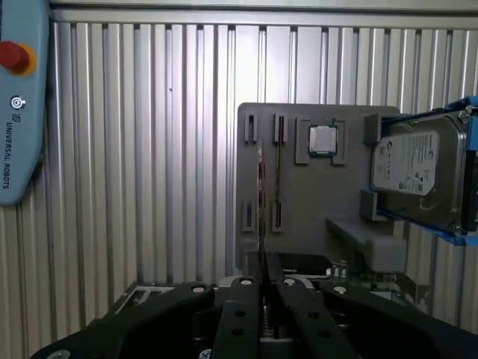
Determine whether the processor chip located at (x=323, y=136) is narrower than 5.5 cm. Write 1 for yes and 0 for no.
1
Can you tell how far the processor chip located at (x=323, y=136) is from the camera?
Approx. 35.8 cm
